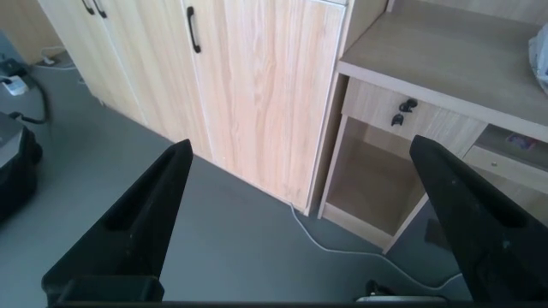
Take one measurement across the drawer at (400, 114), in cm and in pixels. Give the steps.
Actual span ≈ 28.2 cm
Opposite edges: (346, 96), (474, 140)
Span in the image = √((474 - 346)² + (140 - 96)²) = 135 px
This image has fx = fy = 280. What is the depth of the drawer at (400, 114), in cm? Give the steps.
Distance from the camera = focal length × actual span / span in the image = 280 × 28.2 / 135 = 58.5 cm
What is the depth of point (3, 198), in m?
1.056
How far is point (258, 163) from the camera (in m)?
1.025
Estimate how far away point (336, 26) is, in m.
0.555
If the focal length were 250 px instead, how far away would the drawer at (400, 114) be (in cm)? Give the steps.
Distance from the camera = focal length × actual span / span in the image = 250 × 28.2 / 135 = 52.2 cm
